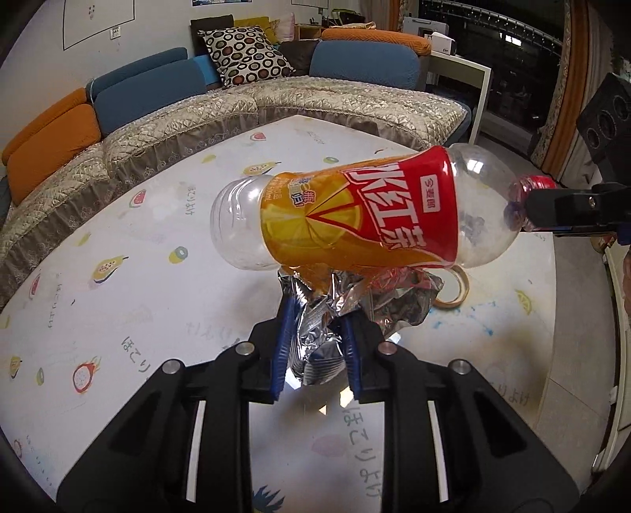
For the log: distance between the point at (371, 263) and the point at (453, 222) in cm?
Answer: 4.2
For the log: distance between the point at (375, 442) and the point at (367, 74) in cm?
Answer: 159.8
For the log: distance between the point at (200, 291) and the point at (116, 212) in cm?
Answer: 27.5
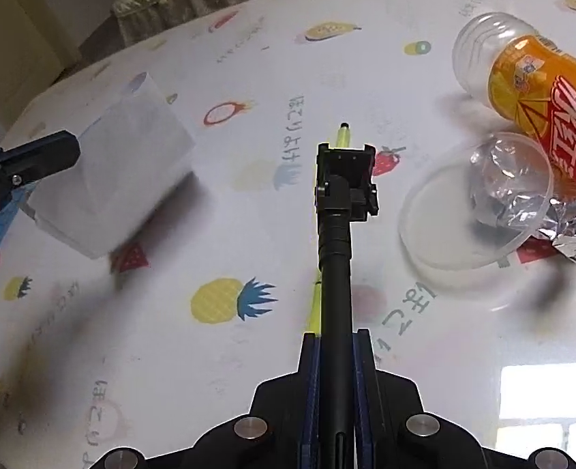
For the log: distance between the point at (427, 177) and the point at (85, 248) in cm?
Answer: 22.3
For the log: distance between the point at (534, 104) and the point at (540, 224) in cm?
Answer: 6.8
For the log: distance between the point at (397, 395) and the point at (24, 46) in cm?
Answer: 344.1
